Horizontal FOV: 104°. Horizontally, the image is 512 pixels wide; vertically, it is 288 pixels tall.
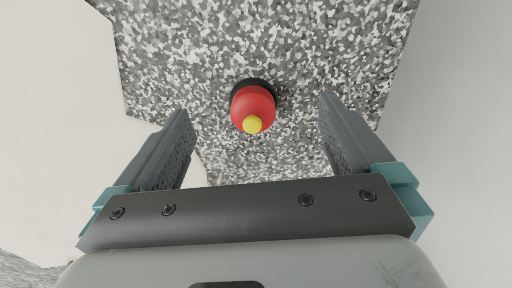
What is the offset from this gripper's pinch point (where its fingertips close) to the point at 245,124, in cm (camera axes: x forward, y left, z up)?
(7.2, 1.0, 0.2)

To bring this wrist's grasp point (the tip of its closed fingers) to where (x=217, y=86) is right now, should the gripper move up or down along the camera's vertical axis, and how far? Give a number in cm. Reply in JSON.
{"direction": "up", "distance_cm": 5.5}

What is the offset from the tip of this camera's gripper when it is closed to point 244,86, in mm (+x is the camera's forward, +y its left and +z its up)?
(101, 13, 52)

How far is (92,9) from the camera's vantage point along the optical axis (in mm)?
213

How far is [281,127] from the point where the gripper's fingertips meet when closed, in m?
0.156

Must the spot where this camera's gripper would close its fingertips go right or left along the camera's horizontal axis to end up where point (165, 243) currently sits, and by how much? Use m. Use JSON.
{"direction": "left", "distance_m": 0.024}

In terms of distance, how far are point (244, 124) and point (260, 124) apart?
0.018m

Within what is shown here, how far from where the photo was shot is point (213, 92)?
0.271 m

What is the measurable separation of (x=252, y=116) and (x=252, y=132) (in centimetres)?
1.9

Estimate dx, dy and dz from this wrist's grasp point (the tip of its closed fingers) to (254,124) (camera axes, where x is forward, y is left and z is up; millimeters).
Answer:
(72, 0, 2)

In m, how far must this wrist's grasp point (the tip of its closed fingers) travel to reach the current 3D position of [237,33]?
0.129

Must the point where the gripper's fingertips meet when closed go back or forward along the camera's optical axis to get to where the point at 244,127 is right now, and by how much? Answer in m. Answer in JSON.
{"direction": "forward", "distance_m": 0.075}

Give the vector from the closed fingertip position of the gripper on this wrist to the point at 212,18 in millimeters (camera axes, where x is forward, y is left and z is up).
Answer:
(67, 45, 115)

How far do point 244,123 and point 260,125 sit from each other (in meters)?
0.018

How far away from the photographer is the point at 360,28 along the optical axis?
22.2 cm

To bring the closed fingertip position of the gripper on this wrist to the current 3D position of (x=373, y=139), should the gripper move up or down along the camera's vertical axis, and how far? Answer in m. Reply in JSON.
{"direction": "down", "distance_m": 0.018}

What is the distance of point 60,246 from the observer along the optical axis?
0.541m

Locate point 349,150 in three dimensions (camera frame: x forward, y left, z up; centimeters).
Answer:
(9.0, -4.2, -0.3)

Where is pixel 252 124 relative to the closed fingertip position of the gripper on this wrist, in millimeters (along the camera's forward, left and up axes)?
(72, 2, 2)

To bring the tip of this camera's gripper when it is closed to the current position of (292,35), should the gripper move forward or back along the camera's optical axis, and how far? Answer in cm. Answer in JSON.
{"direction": "forward", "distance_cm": 7.5}
